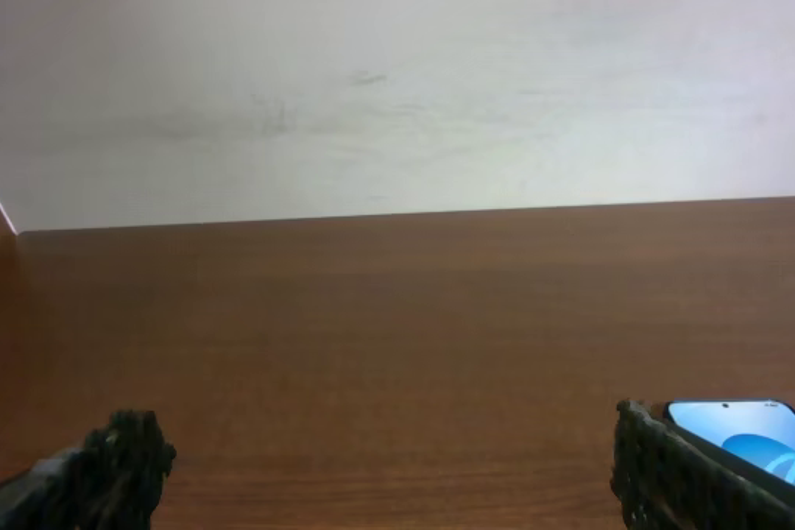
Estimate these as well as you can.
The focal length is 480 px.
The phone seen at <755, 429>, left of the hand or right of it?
right
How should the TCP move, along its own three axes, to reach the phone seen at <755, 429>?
right by 0.220 m, down by 0.142 m, forward by 0.143 m
